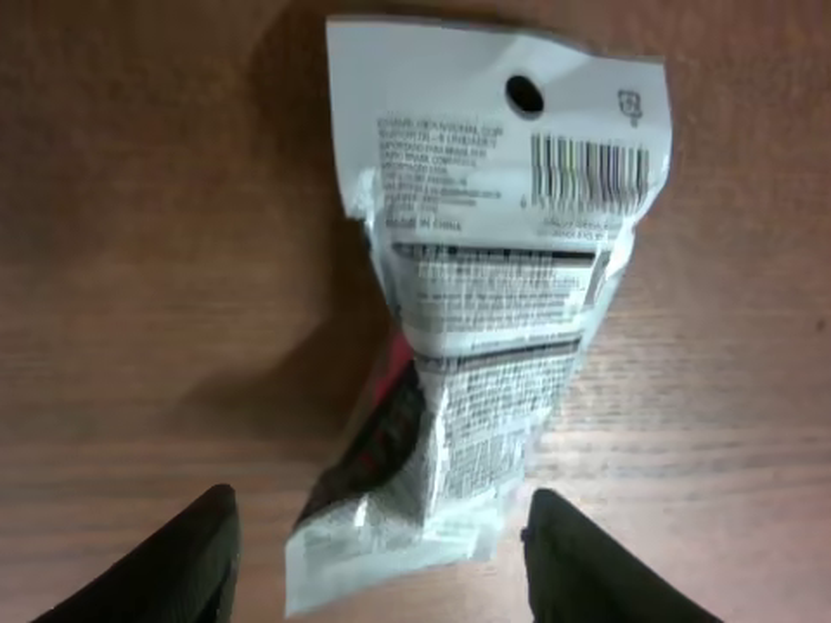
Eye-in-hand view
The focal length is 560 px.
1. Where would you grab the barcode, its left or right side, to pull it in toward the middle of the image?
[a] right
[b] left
b
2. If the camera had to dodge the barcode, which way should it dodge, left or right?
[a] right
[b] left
b
